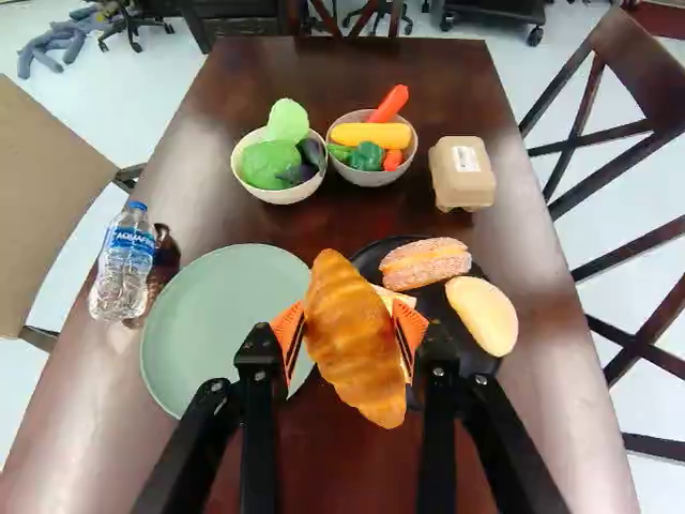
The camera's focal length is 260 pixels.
Q1. Let me know the depth of the green plate at pixel 231,289. No need to be exact.
A1. About 16 inches

Q2. Which is closer to where the photo was taken from, the round dish at pixel 367,179 or the croissant at pixel 350,337?
A2. The croissant

Q3. Before the grasp: does the croissant at pixel 350,337 fit within a 1.2 inches grip aperture?
A3. No

Q4. Looking at this picture, how long is the croissant at pixel 350,337? No need to be exact.
A4. About 5 inches

Q5. how far is the round matte plate at pixel 441,311 from the croissant at pixel 350,337 in real life
No need to be exact.
A5. About 10 inches

